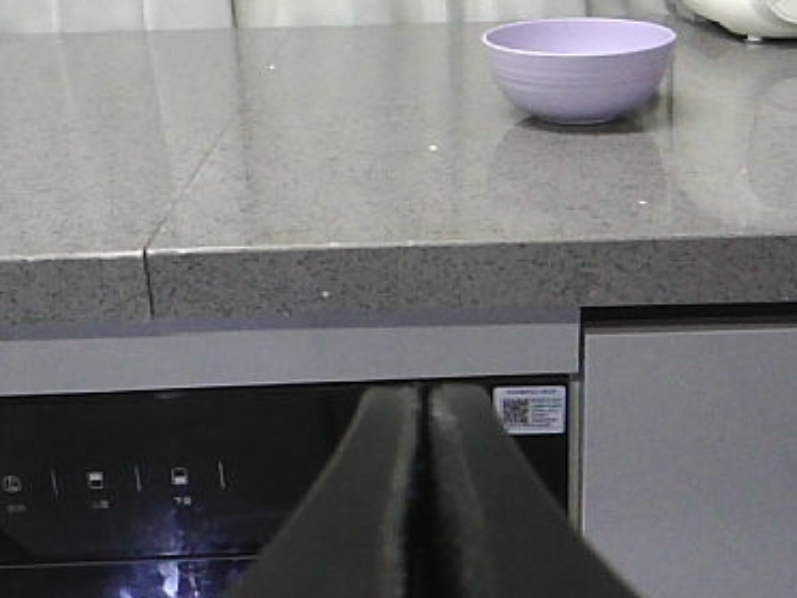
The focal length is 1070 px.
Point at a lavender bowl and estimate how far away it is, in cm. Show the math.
Pixel: (568, 71)
Edges: (493, 70), (665, 70)
Apparent span = 665 - 493 = 172 px
Real span ≈ 11.4 cm
Distance = focal length * real span / apparent span = 1070 * 11.4 / 172 = 70.9 cm
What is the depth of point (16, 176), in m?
0.684
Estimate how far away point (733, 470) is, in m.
0.614
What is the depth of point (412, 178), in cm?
65.5
